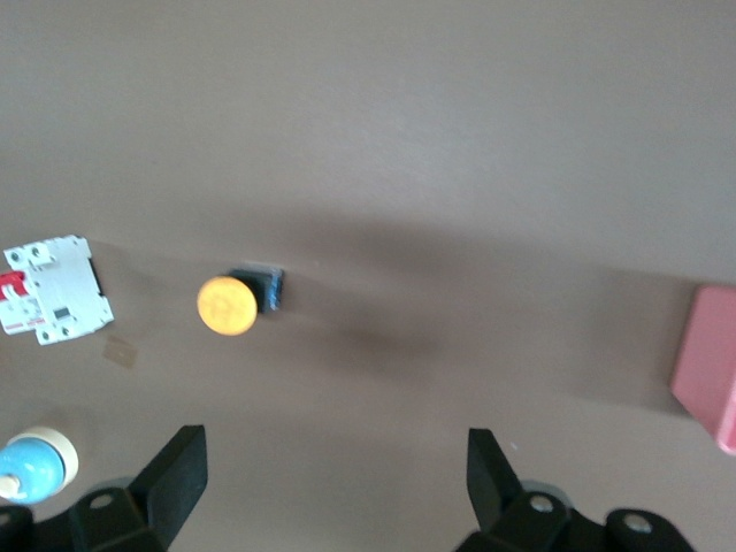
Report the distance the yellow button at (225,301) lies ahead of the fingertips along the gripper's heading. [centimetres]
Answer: Roughly 13.3 centimetres.
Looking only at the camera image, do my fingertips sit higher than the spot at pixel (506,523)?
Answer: Yes.
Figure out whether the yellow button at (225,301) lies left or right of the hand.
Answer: Left.
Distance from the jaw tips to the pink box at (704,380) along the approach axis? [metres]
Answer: Roughly 0.148 metres.
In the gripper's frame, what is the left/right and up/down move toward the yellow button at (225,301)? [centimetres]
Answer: 8.3 centimetres left, 2.9 centimetres up.
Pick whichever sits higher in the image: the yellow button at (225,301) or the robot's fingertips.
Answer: The yellow button at (225,301).
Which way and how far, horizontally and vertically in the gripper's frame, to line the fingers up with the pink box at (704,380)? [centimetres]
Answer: 25.2 centimetres right, 3.1 centimetres down.
